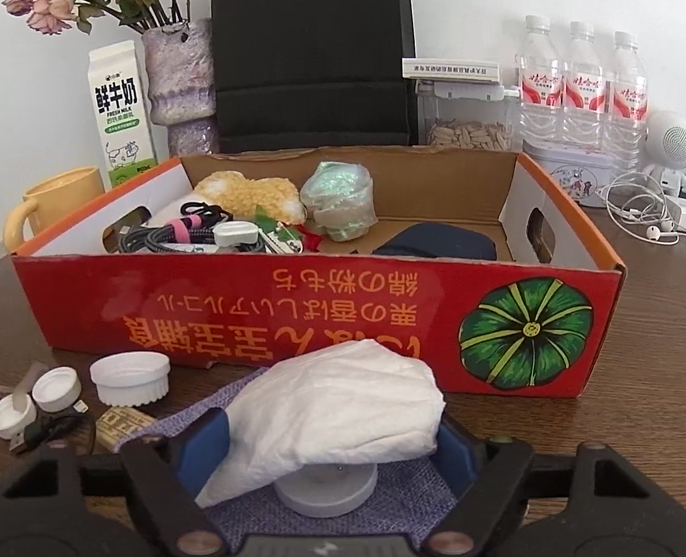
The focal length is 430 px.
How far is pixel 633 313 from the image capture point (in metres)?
0.244

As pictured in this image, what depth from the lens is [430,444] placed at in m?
0.116

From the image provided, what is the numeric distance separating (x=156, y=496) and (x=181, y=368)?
162 millimetres

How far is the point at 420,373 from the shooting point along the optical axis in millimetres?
139

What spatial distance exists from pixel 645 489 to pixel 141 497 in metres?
0.096

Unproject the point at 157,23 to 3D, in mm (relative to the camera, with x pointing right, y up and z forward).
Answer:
(-256, 369, 489)

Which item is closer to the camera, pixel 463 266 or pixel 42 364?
pixel 463 266

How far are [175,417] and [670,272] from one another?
1.277 feet

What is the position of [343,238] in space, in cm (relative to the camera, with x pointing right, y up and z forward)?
(0.0, 3.3, 34.6)

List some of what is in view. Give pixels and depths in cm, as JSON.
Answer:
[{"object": "crumpled white tissue wad", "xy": [343, 412], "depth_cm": 12.0}, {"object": "small white round puck", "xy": [326, 487], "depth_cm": 13.8}, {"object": "purple woven cloth", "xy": [326, 526], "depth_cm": 13.1}, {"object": "brown wood-grain table", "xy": [673, 419], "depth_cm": 16.1}]

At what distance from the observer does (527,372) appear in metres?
0.178

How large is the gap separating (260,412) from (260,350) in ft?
0.246

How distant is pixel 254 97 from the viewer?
514 millimetres

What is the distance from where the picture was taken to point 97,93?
19.06 inches

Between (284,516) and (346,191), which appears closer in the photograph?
(284,516)

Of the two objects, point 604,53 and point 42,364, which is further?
point 604,53

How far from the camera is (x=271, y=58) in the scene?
48.5cm

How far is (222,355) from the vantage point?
206 mm
